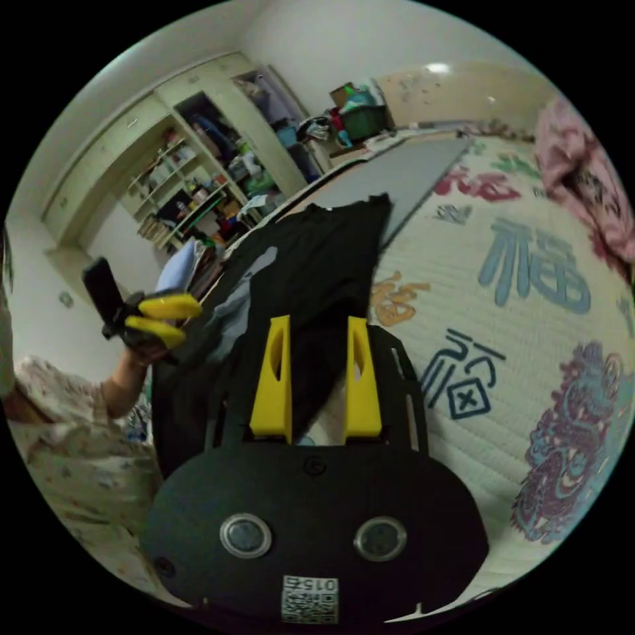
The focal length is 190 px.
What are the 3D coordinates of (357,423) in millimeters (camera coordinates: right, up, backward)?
(15, -37, -60)

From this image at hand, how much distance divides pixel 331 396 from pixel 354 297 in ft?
0.366

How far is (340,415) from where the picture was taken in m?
0.159

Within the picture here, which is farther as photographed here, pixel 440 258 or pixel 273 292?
pixel 273 292

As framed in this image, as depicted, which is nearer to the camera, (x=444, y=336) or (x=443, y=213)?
(x=444, y=336)

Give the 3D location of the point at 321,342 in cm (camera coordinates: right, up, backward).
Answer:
(0.6, -2.4, -20.6)

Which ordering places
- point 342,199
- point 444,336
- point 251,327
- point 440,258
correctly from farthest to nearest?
1. point 342,199
2. point 251,327
3. point 440,258
4. point 444,336

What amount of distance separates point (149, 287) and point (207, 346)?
10.920 feet

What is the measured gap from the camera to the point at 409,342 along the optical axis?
0.161 metres

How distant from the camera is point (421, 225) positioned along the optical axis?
245 mm

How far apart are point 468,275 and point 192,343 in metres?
0.531

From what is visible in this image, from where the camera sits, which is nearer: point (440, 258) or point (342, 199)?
point (440, 258)

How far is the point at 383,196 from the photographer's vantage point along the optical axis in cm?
31.0

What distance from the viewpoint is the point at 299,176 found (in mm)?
2338

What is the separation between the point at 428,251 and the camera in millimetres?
210

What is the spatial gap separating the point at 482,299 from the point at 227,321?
40.5cm

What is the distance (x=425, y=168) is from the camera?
0.372 meters

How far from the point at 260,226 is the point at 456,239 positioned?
95.3 cm

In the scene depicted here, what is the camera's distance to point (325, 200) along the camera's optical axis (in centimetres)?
53.1

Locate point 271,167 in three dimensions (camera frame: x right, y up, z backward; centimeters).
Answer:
(-61.4, 212.6, -202.7)

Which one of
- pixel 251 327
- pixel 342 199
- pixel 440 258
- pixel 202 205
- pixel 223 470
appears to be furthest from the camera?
pixel 202 205

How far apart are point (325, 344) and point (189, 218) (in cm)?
282.4

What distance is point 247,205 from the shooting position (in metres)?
1.890
